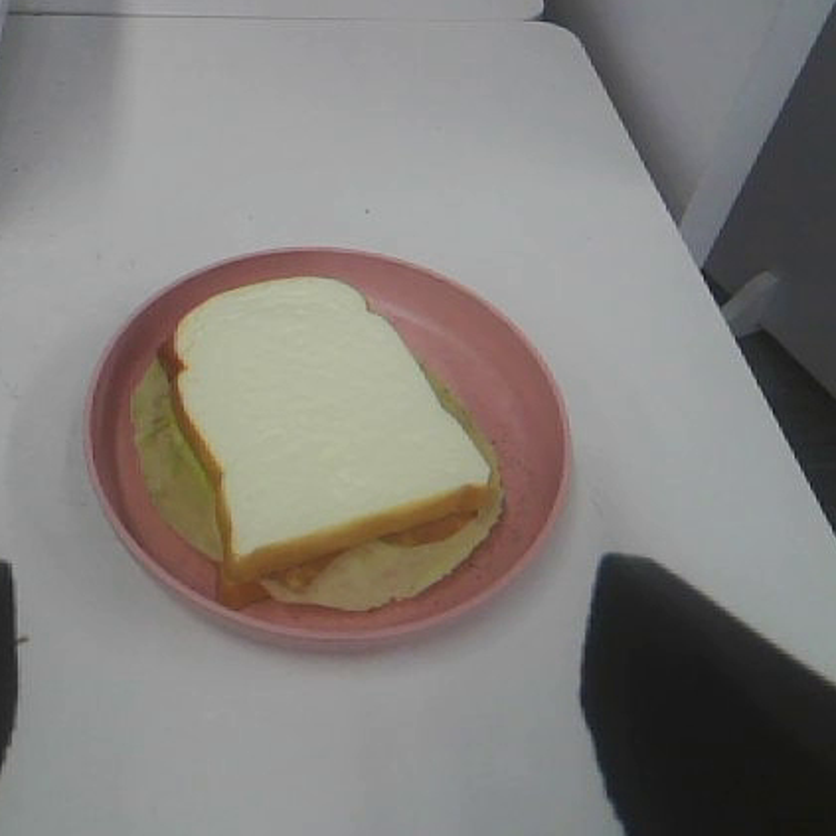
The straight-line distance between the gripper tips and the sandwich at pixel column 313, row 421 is 27.2 cm.
